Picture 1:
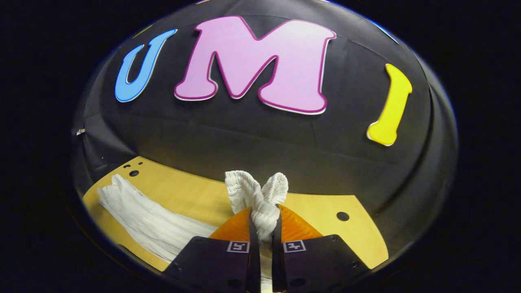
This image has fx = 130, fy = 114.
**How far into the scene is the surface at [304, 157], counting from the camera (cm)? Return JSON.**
{"estimate_cm": 41.2}

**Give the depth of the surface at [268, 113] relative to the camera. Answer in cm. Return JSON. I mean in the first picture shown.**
{"estimate_cm": 34.5}

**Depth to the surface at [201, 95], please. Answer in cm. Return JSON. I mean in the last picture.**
{"estimate_cm": 31.8}

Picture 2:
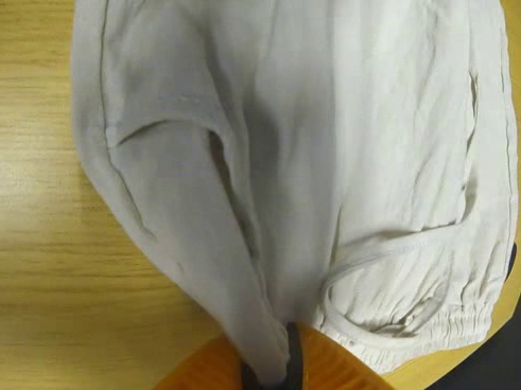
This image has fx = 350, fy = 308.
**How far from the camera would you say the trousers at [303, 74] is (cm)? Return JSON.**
{"estimate_cm": 13.6}

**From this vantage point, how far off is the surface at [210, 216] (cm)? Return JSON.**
{"estimate_cm": 11.6}

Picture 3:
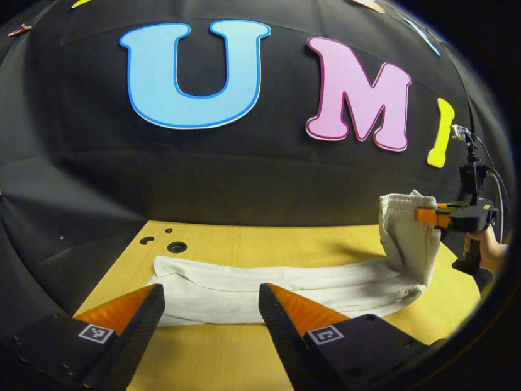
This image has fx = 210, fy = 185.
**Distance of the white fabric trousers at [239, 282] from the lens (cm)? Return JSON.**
{"estimate_cm": 38.5}

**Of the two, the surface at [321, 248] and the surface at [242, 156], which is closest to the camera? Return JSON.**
{"estimate": "surface at [242, 156]"}

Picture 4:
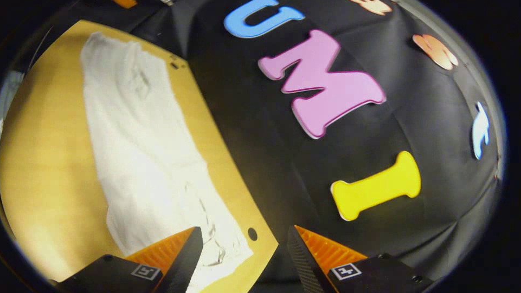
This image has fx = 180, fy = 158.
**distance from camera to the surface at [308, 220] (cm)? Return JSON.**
{"estimate_cm": 53.7}

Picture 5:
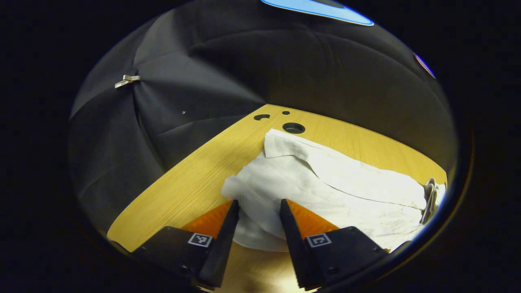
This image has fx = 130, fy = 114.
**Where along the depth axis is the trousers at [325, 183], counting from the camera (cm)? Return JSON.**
{"estimate_cm": 15.5}

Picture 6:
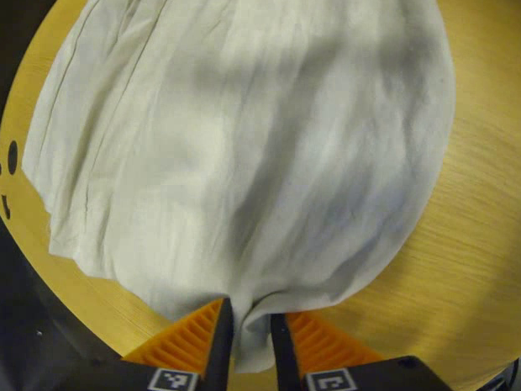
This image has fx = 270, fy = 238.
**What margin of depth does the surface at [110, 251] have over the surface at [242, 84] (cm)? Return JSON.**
{"estimate_cm": 3.6}

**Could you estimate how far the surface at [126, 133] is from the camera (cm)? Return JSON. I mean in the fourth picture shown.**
{"estimate_cm": 27.9}

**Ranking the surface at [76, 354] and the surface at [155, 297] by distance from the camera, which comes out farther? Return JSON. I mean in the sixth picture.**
{"estimate": "surface at [76, 354]"}

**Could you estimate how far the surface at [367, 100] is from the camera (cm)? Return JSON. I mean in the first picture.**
{"estimate_cm": 28.2}

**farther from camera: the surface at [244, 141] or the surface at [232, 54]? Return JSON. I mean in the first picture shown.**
{"estimate": "surface at [244, 141]"}

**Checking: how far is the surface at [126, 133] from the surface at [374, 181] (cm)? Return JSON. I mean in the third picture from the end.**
{"estimate_cm": 66.8}

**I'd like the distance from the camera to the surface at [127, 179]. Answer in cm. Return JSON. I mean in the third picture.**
{"estimate_cm": 45.2}

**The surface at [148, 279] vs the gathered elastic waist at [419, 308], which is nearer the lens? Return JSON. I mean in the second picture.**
{"estimate": "surface at [148, 279]"}

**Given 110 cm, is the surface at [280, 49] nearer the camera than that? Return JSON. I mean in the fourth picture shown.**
{"estimate": true}

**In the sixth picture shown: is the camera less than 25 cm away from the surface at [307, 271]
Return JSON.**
{"estimate": true}

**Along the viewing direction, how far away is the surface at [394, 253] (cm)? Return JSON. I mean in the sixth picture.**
{"estimate_cm": 12.3}

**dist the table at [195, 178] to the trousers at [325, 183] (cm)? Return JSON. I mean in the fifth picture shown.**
{"estimate_cm": 19.0}

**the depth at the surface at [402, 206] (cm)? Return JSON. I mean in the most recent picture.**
{"estimate_cm": 11.8}

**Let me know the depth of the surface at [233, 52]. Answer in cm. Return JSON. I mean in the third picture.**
{"estimate_cm": 31.4}

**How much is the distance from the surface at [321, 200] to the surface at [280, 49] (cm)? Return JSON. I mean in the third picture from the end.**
{"estimate_cm": 59.0}

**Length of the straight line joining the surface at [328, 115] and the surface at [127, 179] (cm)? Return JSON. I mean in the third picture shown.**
{"estimate_cm": 54.6}

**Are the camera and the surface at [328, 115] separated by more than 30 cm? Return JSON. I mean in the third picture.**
{"estimate": true}

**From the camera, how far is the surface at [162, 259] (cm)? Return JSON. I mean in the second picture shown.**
{"estimate_cm": 11.6}

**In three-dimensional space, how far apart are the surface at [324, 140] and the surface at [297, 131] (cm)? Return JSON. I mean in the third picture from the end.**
{"estimate_cm": 8.8}

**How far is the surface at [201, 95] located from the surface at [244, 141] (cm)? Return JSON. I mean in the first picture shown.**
{"estimate_cm": 21.0}

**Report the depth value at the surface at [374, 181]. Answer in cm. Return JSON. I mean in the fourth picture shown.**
{"estimate_cm": 44.4}

